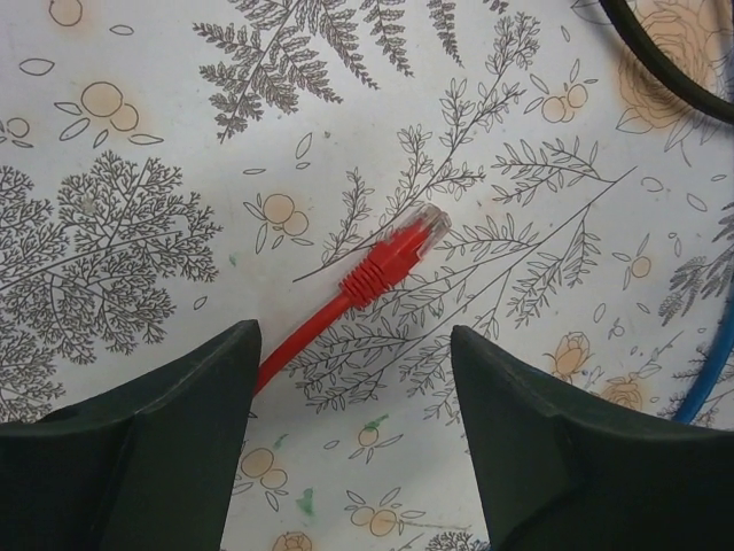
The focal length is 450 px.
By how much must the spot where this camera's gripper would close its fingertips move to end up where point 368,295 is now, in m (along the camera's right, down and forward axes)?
(0.005, -0.013, 0.001)

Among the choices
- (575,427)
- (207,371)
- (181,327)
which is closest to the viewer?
(575,427)

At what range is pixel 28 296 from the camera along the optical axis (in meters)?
0.138

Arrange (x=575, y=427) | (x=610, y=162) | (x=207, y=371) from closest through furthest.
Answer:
1. (x=575, y=427)
2. (x=207, y=371)
3. (x=610, y=162)

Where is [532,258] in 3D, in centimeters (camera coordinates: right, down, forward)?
(6.7, -0.8, 17.3)

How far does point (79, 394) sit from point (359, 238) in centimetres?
10.7

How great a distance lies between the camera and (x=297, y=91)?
0.142m

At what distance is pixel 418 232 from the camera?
0.498 ft

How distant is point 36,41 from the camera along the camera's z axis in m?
0.124

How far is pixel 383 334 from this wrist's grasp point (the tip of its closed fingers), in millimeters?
21

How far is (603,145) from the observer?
0.169 m

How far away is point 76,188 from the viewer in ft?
0.442

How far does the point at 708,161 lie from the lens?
0.594 ft

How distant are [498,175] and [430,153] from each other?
2.7 centimetres

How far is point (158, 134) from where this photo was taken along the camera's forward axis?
0.447 feet

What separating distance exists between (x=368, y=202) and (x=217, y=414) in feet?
0.281

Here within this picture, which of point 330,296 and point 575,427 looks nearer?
point 575,427

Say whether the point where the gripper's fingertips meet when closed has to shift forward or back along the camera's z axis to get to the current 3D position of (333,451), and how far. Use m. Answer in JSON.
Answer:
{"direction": "forward", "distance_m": 0.024}

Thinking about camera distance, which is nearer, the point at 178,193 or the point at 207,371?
the point at 207,371

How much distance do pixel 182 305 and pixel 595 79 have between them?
0.548ft

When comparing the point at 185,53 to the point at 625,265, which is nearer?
the point at 185,53

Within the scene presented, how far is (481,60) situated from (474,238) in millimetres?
61

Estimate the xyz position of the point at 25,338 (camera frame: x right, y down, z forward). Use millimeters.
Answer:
(-105, 18, 141)

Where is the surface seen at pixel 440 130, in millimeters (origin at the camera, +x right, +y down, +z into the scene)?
(29, -51, 155)

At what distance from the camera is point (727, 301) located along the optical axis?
200mm

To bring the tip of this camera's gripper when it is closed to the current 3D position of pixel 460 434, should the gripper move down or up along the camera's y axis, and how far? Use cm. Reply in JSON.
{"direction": "down", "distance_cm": 4.6}

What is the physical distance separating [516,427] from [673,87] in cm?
15.0
